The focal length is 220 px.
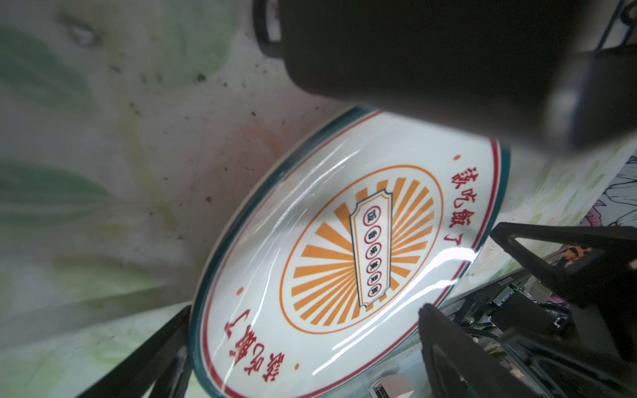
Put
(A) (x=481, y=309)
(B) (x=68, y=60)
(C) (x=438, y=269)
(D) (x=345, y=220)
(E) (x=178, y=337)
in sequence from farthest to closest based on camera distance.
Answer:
(A) (x=481, y=309) → (C) (x=438, y=269) → (D) (x=345, y=220) → (E) (x=178, y=337) → (B) (x=68, y=60)

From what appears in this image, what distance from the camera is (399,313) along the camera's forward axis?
18.6cm

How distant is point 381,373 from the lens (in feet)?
0.91

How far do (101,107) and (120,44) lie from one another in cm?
1.7

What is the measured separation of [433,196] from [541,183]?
0.21m

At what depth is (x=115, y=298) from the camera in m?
0.09

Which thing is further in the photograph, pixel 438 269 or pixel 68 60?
pixel 438 269

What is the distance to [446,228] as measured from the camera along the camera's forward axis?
0.16 metres

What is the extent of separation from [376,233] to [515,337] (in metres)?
0.09

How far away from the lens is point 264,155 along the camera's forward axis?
3.52 inches

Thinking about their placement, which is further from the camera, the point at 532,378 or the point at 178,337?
the point at 532,378

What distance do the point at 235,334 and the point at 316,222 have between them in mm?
64

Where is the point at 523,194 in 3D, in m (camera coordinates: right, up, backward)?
(0.224, -0.003, -0.235)

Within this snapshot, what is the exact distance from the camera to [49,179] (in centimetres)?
6.4

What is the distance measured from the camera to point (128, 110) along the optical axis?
6.5cm

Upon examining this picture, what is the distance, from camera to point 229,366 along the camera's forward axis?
0.11 meters

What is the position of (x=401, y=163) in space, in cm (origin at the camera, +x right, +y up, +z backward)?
(4.7, 1.4, -11.4)

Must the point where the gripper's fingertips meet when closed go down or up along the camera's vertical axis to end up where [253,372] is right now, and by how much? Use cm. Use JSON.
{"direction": "down", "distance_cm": 4.3}

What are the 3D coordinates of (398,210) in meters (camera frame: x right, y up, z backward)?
(0.052, -0.010, -0.133)

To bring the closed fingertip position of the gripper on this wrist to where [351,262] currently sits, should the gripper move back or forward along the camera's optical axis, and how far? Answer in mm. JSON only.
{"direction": "forward", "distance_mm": 41}

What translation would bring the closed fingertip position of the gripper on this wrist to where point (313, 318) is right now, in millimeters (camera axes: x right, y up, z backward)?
(2, -24, -47)

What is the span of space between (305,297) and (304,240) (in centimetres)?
4.0

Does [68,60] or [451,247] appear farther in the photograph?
[451,247]

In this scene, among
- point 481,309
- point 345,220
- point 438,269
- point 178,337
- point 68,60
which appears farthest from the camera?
point 481,309

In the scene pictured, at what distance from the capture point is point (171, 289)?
0.10m

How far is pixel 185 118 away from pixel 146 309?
8.0 centimetres

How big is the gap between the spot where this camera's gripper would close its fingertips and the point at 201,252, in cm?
5.3
